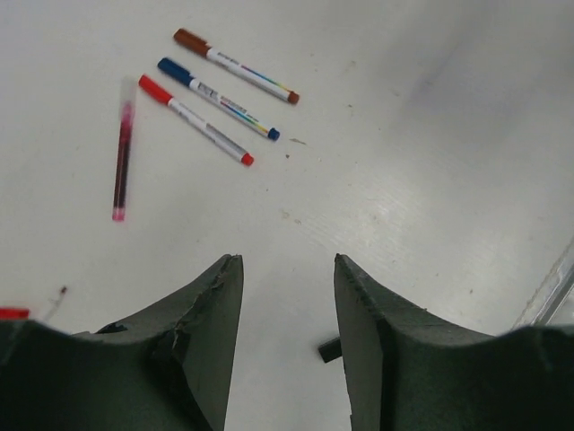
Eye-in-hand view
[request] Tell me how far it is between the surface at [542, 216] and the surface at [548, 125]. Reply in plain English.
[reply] That's roughly 0.080 meters.
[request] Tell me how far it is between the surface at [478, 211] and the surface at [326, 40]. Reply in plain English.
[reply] That's roughly 0.207 meters.
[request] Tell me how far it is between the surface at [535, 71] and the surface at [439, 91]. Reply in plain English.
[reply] That's roughly 0.084 meters.
